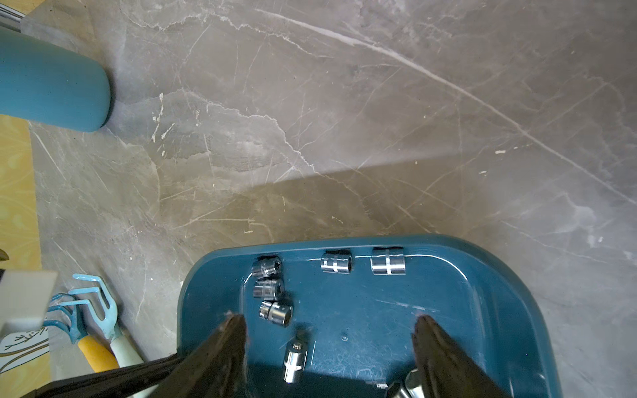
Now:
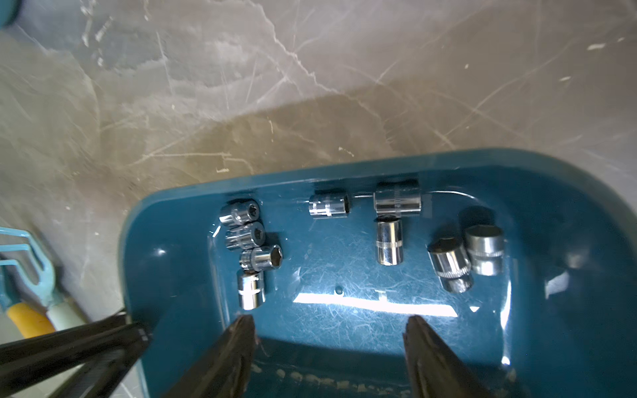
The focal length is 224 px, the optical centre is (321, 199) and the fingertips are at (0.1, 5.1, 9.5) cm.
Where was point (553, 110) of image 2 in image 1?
[478, 193]
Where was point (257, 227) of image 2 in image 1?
[279, 282]
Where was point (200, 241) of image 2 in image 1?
[235, 289]
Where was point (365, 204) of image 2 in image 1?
[364, 263]
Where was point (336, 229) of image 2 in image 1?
[342, 282]
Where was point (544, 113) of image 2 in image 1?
[473, 195]
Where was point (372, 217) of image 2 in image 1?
[370, 274]
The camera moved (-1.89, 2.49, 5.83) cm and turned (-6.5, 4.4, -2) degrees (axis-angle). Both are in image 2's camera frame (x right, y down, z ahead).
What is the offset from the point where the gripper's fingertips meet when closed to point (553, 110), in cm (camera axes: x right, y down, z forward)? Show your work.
Same point in image 1: (478, 193)
Lens distortion: small
Without the rotation = (478, 193) rotated by (6.5, -4.4, 2) degrees = (455, 173)
Disparity in x = 455 − 553 = -98 px
Pixels from centre = 455 − 321 = 134 px
Depth = (focal length × move right − pixels from centre × move ahead) / disparity = (224 × (-1.89) − 134 × 5.83) / (-98) = (-423.36 − 781.22) / (-98) = -1204.58 / (-98) = 12.3 cm
Right of the camera ≈ 12.8 cm
Down from the camera ≈ -4.5 cm
Offset = (right, down, depth) − fingertips = (12.8, -4.5, 12.3) − (0.1, 5.1, 9.5) = (12.7, -9.6, 2.8) cm
Between the fingers? no
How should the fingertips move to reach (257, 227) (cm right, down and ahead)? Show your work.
Same point in image 1: (279, 282)
Lens distortion: small, but non-square pixels can throw off triangulation
Depth ≈ 17.0 cm
Right of the camera ≈ -4.9 cm
Down from the camera ≈ 1.9 cm
Offset = (right, down, depth) − fingertips = (-4.9, 1.9, 17.0) − (0.1, 5.1, 9.5) = (-5.0, -3.2, 7.5) cm
Between the fingers? no
